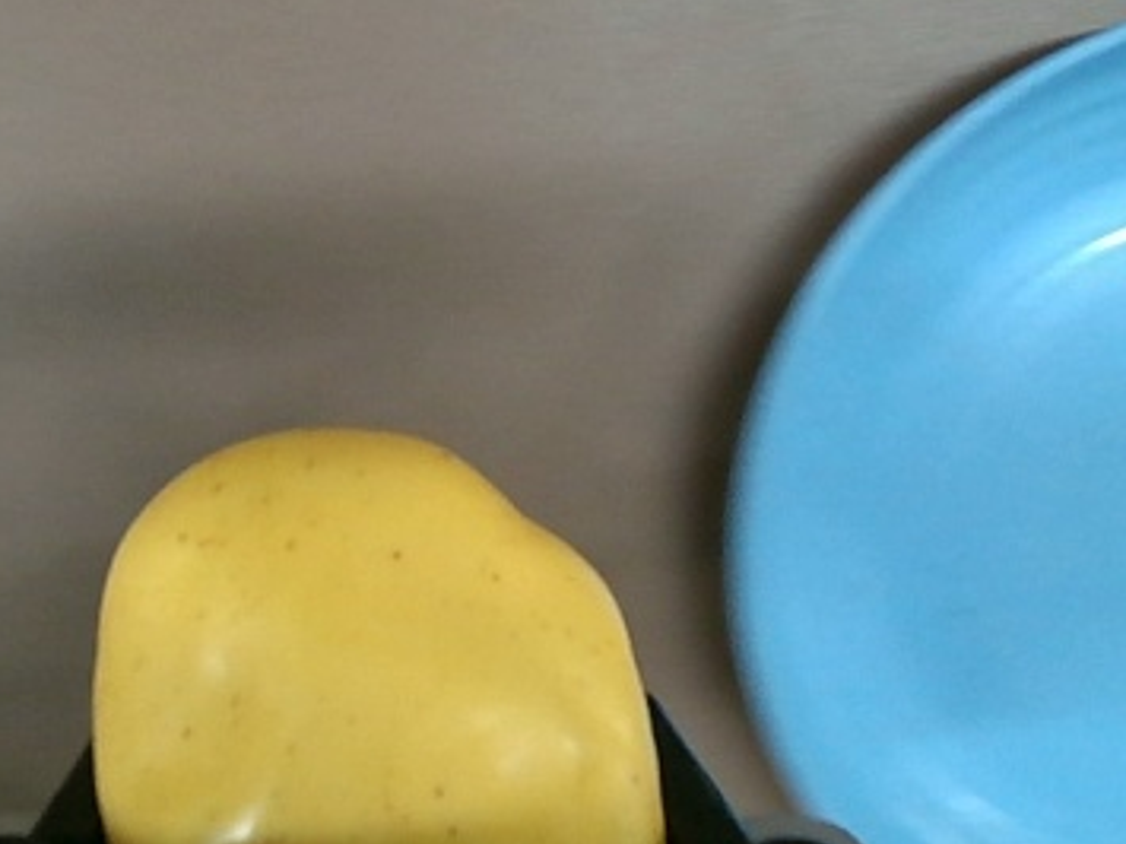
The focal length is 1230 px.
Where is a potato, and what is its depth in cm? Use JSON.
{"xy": [382, 778], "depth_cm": 11.1}
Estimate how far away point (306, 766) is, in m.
0.112
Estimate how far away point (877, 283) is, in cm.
22.0
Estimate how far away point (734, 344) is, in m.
0.239
